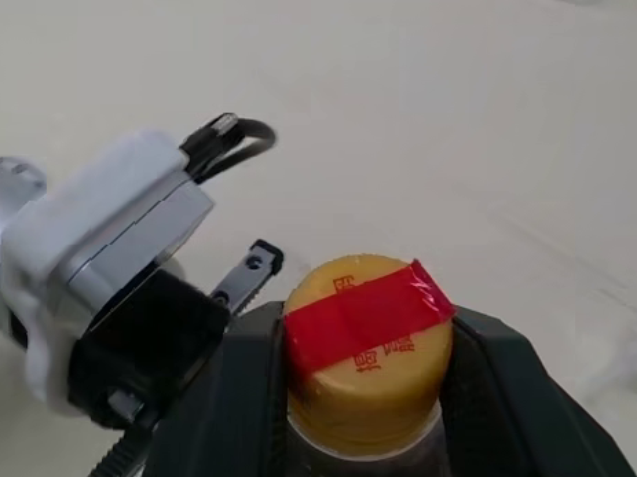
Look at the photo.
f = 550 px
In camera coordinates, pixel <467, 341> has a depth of 8cm.
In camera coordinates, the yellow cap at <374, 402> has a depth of 8cm.
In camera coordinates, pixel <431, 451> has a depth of 9cm.
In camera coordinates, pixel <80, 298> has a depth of 14cm.
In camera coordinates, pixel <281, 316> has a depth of 9cm.
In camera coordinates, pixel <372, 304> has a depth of 9cm.
